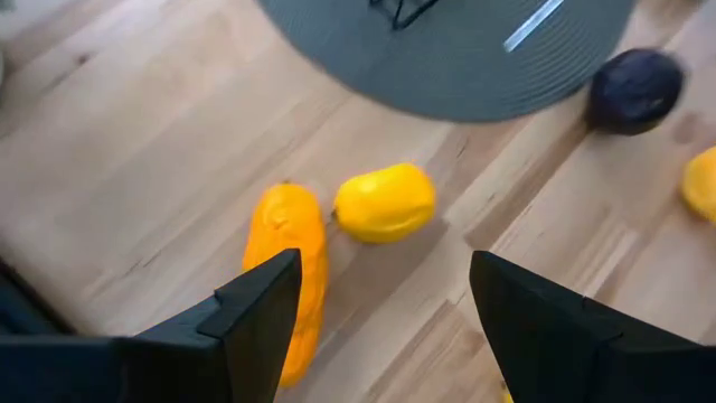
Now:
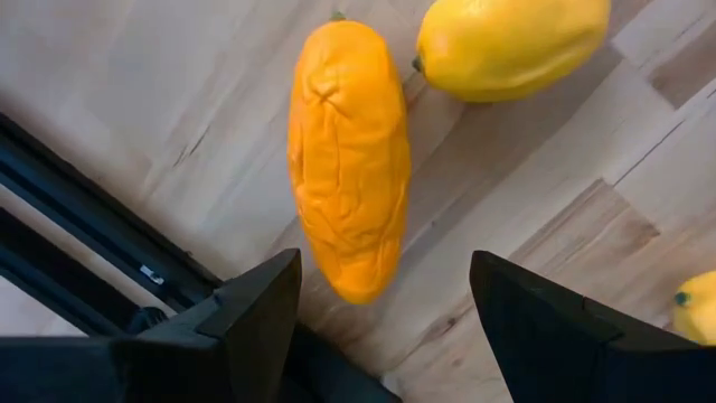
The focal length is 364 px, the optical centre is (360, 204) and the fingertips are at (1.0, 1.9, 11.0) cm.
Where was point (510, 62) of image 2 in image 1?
[388, 216]
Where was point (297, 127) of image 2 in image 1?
[256, 244]
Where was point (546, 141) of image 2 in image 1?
[413, 272]
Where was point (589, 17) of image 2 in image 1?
[426, 200]
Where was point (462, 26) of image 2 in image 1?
[361, 194]
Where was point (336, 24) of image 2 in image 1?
[286, 185]
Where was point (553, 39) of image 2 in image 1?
[410, 207]
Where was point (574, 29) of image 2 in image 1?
[419, 205]
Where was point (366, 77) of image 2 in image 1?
[305, 217]
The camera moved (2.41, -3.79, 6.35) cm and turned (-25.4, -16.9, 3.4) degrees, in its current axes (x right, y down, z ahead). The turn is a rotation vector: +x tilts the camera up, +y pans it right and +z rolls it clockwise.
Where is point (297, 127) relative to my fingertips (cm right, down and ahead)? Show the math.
Match in image 1: (256, 244)
Lens distortion: small
With the camera's turn undone = (256, 244) rotated by (25.4, 16.9, -3.4) degrees = (363, 81)
Disparity in x = 363 - 297 = 66 px
Pixels from centre = 363 - 360 = 3 px
Depth = (focal length * move right - pixels from centre * move ahead) / disparity = (364 * 2.41 - 3 * 6.35) / 66 = (877.24 - 19.05) / 66 = 858.19 / 66 = 13.0 cm
Right of the camera = (x - centre x) * depth / focal length = (297 - 360) * 13.0 / 364 = -2.2 cm
Down from the camera = (y - centre y) * depth / focal length = (127 - 204) * 13.0 / 364 = -2.8 cm
From the fingertips = (right, down, depth) - fingertips = (-2.2, -2.8, 13.0) - (1.0, 1.9, 11.0) = (-3.2, -4.7, 2.0) cm
Would closing now pinch that exact spot? no
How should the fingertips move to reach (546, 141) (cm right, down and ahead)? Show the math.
Match in image 1: (413, 272)
Lens distortion: small
With the camera's turn undone = (413, 272) rotated by (25.4, 16.9, -3.4) degrees = (535, 98)
Disparity in y = 98 - 141 = -43 px
Pixels from centre = 98 - 204 = -106 px
Depth = (focal length * move down - pixels from centre * move ahead) / disparity = (364 * (-3.79) - (-106) * 6.35) / (-43) = (-1379.56 - (-673.1)) / (-43) = -706.46 / (-43) = 16.4 cm
Right of the camera = (x - centre x) * depth / focal length = (546 - 360) * 16.4 / 364 = 8.4 cm
Down from the camera = (y - centre y) * depth / focal length = (141 - 204) * 16.4 / 364 = -2.8 cm
From the fingertips = (right, down, depth) - fingertips = (8.4, -2.8, 16.4) - (1.0, 1.9, 11.0) = (7.4, -4.7, 5.4) cm
Would closing now pinch that exact spot? no
